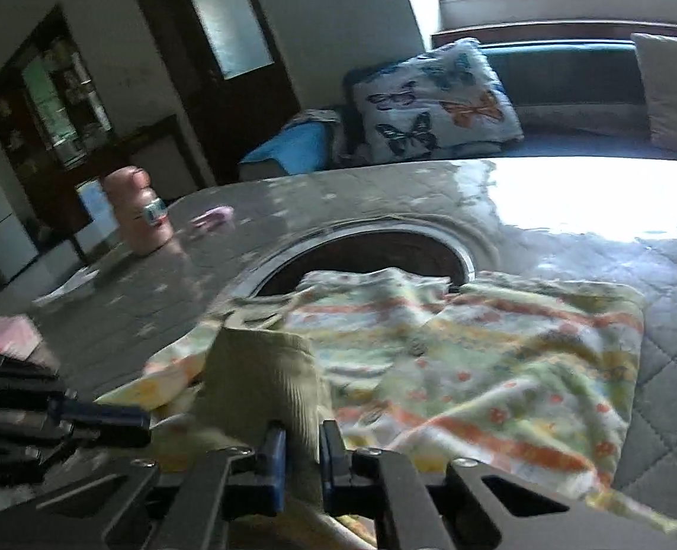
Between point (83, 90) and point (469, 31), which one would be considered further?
point (83, 90)

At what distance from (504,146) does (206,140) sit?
202.5cm

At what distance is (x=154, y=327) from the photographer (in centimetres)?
48.5

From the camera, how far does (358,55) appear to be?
6.634ft

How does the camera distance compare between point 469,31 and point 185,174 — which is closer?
point 469,31

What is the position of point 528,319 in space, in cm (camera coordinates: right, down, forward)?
(14.6, 3.1, 31.6)

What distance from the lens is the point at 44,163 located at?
3.802m

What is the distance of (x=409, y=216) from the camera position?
1.755 ft

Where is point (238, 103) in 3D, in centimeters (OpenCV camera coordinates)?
(-63.8, -115.1, 272.7)

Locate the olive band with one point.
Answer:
(266, 383)

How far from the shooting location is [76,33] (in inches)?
101.45

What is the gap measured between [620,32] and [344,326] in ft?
7.218

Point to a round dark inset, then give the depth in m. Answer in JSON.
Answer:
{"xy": [361, 259], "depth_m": 0.486}

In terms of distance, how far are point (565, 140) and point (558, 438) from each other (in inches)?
64.37

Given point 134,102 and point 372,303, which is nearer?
point 372,303

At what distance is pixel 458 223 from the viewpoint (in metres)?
0.484

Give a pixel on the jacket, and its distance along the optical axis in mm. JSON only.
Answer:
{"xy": [479, 365], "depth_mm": 291}

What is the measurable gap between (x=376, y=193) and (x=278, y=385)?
510mm

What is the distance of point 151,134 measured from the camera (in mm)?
2823

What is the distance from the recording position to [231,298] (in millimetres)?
488

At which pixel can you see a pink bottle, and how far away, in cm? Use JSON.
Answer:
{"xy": [141, 217], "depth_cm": 68.5}
